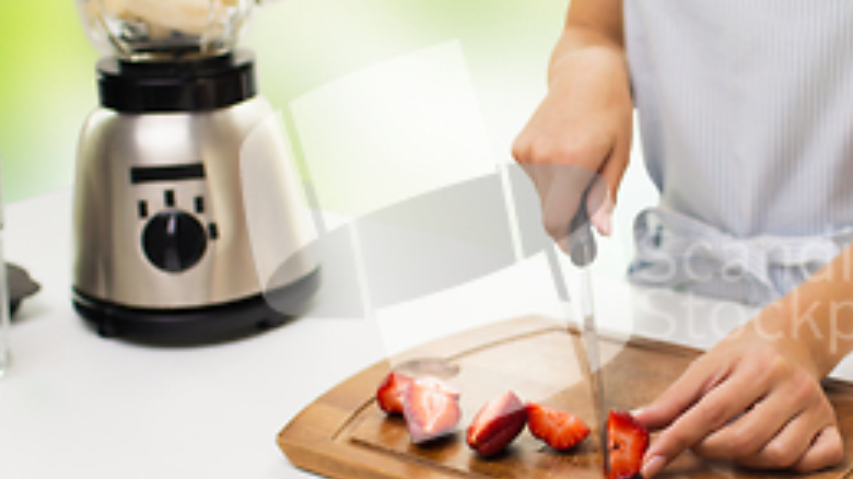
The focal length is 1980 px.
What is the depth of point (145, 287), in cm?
133.8
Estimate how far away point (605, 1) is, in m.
1.58
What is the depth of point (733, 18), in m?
1.45
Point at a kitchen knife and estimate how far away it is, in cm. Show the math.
Position in the image: (588, 329)
Edge pixels: (592, 188), (608, 474)
Size in the image = √((608 − 592)² + (474 − 188)²) = 286 px
Real size ≈ 17.8 cm
Depth = focal length × real size / size in the image = 1980 × 17.8 / 286 = 123.2 cm
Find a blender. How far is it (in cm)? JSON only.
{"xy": [182, 57], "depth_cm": 135.6}
